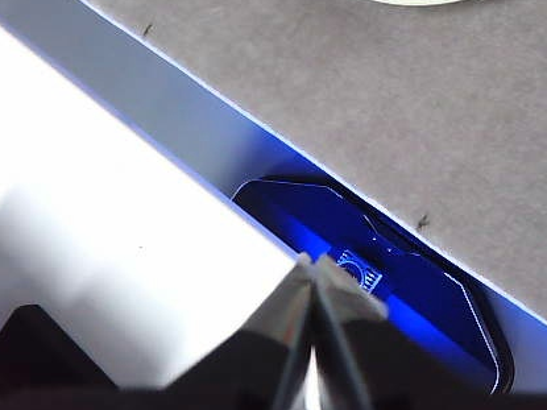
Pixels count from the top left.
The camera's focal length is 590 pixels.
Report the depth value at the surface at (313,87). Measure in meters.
Somewhere near 0.346 meters.

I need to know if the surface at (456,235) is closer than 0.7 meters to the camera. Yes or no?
Yes

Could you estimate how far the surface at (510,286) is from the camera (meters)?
I'd estimate 0.299 meters.

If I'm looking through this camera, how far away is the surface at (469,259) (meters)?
It's roughly 0.307 meters from the lens.

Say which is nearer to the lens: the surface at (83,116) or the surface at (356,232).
That would be the surface at (83,116).

